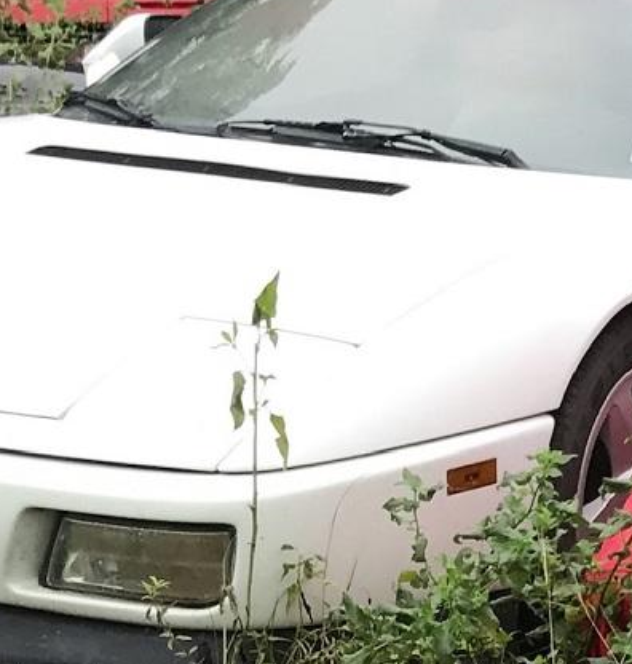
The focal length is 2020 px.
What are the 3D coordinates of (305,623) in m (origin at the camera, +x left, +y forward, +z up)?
(0.02, 3.20, -0.46)

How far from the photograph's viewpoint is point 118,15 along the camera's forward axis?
7.22 metres

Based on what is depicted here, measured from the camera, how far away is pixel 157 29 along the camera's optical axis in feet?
19.1

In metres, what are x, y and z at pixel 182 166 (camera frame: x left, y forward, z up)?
(0.28, 4.28, 0.35)

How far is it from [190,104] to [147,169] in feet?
1.54

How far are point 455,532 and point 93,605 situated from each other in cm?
63

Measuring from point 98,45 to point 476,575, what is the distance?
288 cm

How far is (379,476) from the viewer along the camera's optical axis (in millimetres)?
3246

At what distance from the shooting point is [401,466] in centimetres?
327

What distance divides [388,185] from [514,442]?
2.59ft

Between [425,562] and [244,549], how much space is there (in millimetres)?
279

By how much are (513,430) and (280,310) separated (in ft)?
1.49

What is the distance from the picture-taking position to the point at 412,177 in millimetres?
4125

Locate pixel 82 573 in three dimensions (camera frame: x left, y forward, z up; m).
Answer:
(0.37, 3.20, -0.38)

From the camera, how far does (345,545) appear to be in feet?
10.5

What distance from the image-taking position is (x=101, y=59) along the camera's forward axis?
214 inches

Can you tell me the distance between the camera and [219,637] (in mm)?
3160

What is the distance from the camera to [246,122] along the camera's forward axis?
4.53 meters
